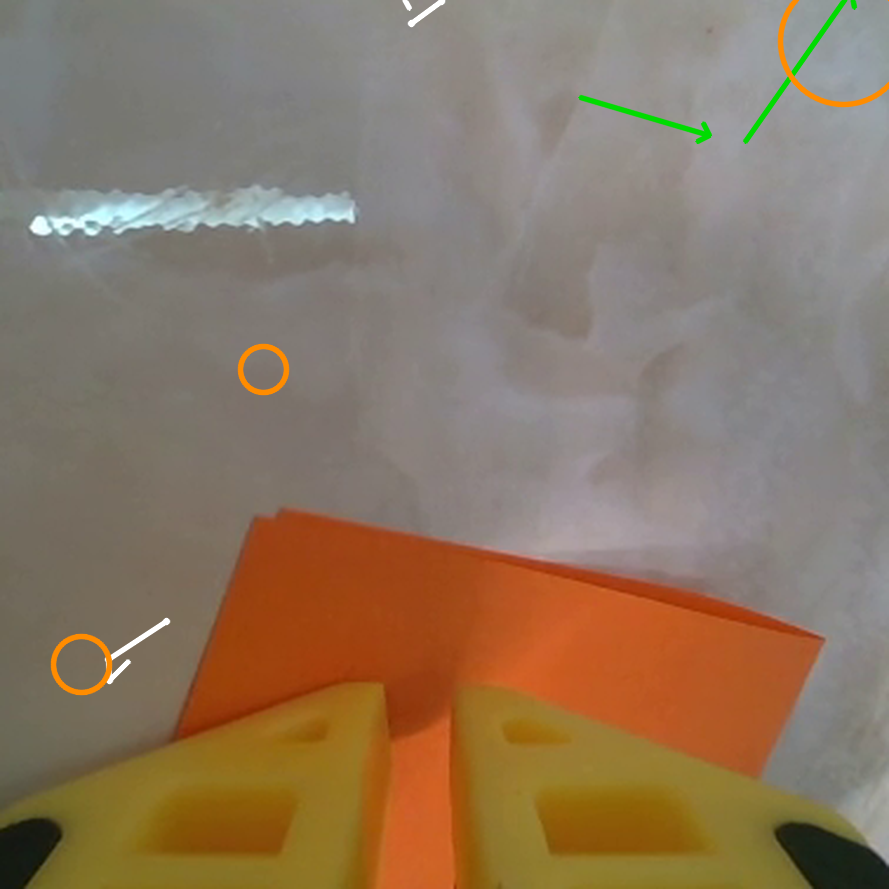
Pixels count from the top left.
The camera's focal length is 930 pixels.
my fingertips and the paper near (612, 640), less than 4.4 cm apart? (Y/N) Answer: Y.
